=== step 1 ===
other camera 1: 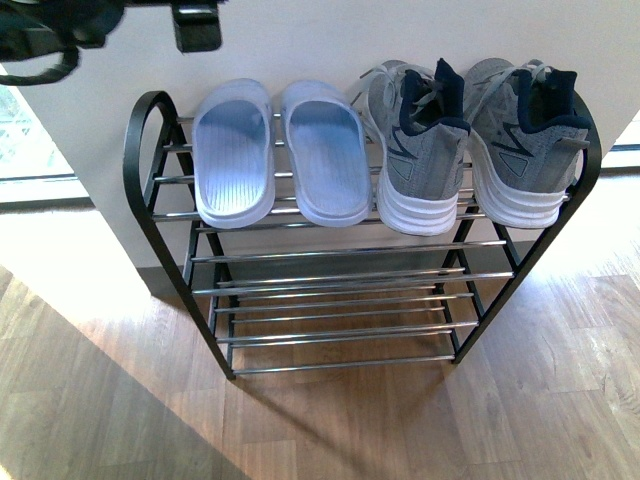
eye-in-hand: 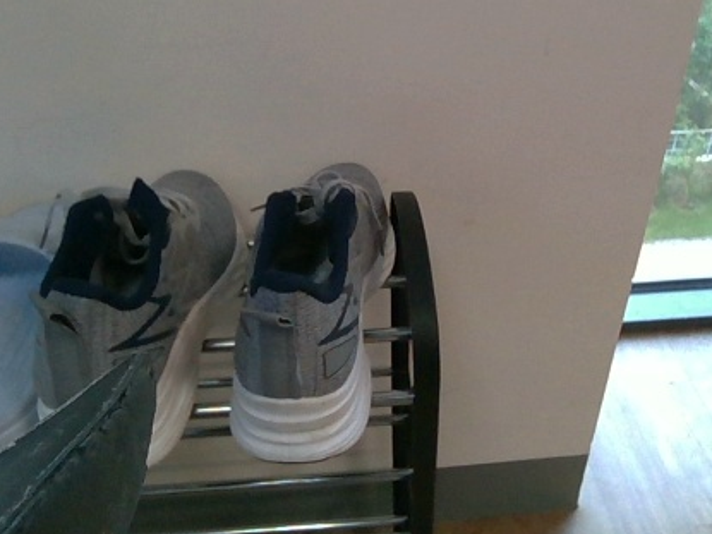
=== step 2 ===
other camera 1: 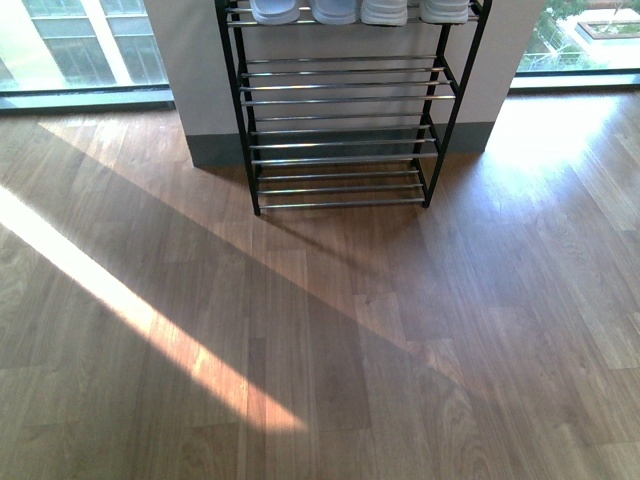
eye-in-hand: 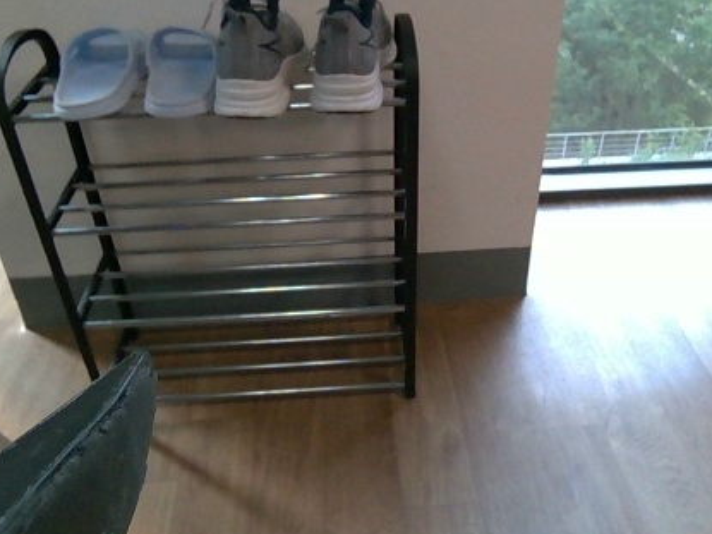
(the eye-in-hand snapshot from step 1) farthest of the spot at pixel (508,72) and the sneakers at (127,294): The spot at pixel (508,72)
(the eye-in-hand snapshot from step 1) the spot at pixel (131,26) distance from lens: 20.7 inches
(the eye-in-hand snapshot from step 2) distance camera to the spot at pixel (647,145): 58.0 inches
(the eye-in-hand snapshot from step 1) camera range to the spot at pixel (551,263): 26.8 inches
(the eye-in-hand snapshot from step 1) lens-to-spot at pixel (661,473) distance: 40.7 inches
